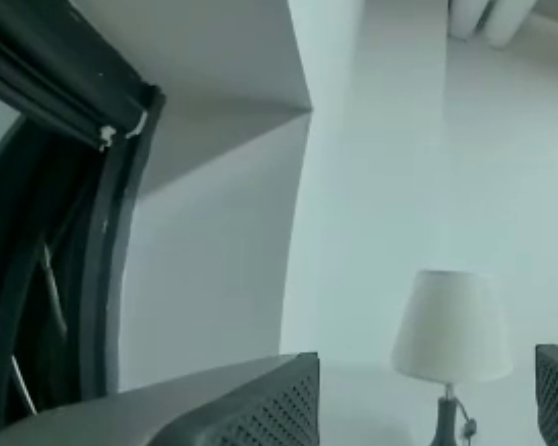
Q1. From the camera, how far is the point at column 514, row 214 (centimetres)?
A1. About 104.5 cm from the camera.

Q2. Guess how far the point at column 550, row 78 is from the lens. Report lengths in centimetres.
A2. About 105.5 cm.

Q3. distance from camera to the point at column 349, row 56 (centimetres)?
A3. 89.7 cm, roughly.

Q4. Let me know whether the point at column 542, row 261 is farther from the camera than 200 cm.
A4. no

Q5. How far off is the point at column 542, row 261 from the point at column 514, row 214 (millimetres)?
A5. approx 254 mm

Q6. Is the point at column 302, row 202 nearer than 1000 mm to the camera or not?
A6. yes

